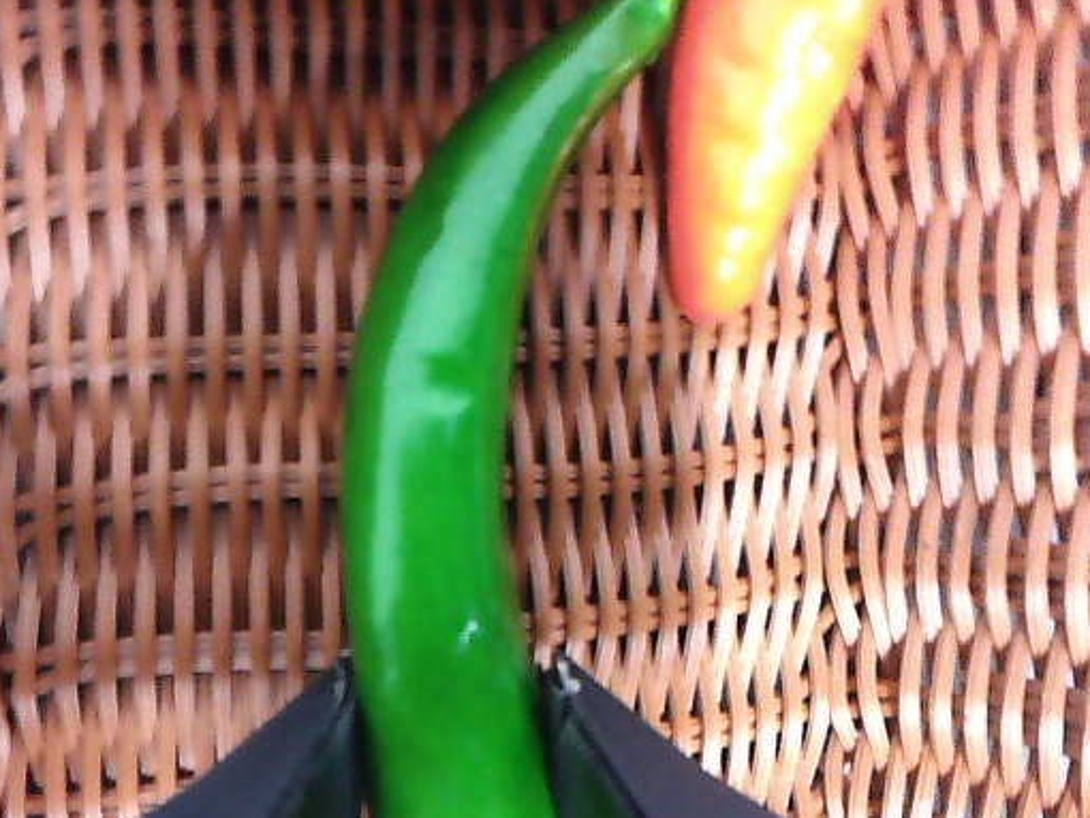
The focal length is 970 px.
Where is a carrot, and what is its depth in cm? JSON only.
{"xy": [759, 127], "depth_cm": 13.7}
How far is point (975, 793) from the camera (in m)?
0.155
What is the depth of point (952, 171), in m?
0.149
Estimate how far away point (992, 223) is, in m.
0.146
